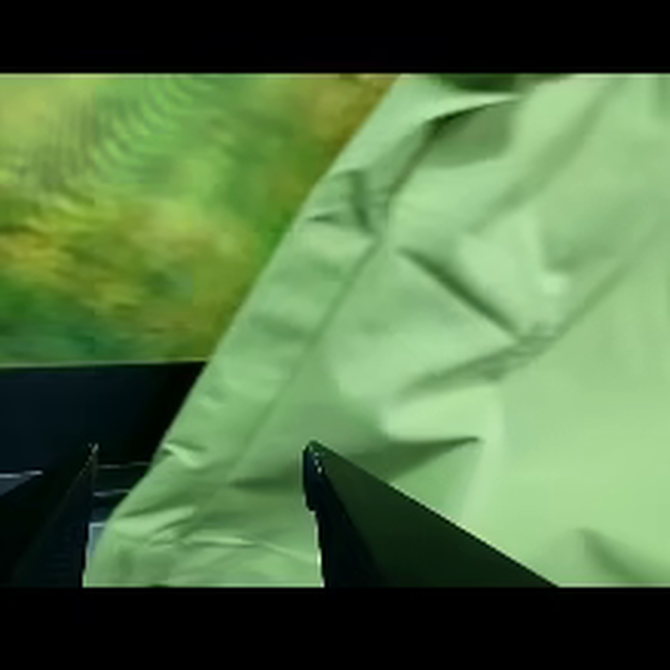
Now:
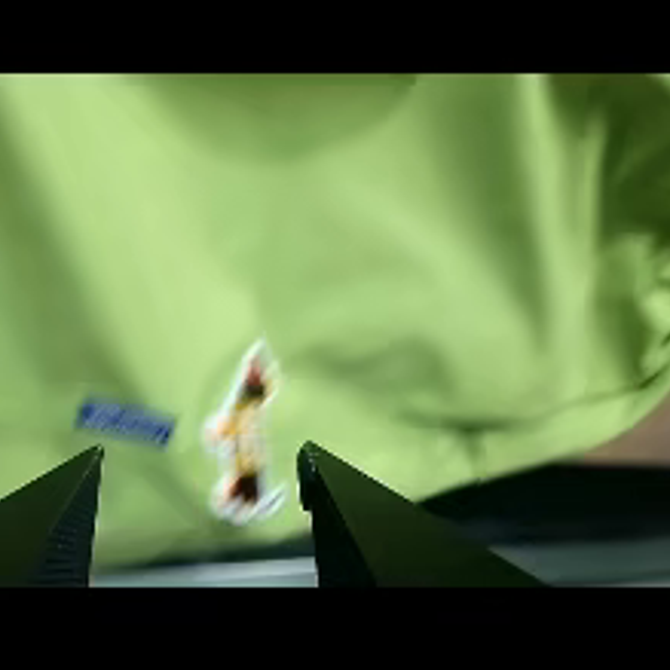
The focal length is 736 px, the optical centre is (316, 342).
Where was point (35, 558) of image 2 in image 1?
on the gripper
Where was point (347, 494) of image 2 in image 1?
on the gripper
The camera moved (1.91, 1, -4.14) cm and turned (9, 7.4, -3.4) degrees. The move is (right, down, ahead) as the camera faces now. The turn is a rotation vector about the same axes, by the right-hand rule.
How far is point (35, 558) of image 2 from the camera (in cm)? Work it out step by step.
Match in image 1: it moves with the camera, so can't triangulate
Depth by eye: about 11.4 cm
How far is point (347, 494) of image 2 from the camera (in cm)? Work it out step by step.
Match in image 1: it moves with the camera, so can't triangulate
Depth by eye: about 13.3 cm
